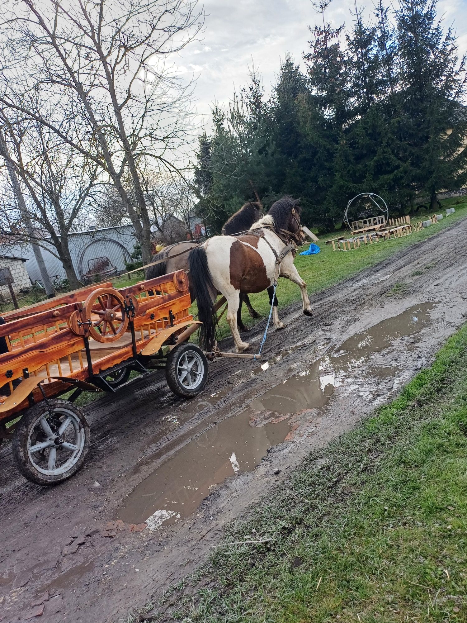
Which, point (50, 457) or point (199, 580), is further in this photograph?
point (50, 457)

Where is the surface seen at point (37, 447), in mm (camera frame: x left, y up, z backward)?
(1666, -1159, -3410)

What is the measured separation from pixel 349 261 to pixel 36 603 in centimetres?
1205

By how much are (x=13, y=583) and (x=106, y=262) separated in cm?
2828

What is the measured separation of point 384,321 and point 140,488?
424cm

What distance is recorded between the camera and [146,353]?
4.58 metres

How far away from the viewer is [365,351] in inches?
198

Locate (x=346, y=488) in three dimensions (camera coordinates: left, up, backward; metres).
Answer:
(-0.73, -1.15, -2.59)

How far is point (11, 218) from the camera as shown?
11219mm

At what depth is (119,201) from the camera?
1217cm

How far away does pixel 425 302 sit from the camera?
6.29m

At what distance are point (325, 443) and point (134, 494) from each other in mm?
1590

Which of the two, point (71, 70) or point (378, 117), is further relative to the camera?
point (378, 117)

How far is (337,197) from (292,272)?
17.3 metres

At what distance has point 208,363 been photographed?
6.40 m

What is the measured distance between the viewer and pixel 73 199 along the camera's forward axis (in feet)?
38.7

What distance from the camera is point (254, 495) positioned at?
2844mm

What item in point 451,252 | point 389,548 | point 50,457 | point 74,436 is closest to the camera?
point 389,548

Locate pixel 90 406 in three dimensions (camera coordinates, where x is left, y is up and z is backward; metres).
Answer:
(1.97, -1.31, -5.52)

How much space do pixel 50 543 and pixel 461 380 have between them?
3.51 metres

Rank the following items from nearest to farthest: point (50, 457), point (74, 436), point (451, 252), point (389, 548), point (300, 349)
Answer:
1. point (389, 548)
2. point (50, 457)
3. point (74, 436)
4. point (300, 349)
5. point (451, 252)

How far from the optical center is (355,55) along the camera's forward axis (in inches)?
931

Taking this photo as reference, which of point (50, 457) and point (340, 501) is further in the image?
point (50, 457)
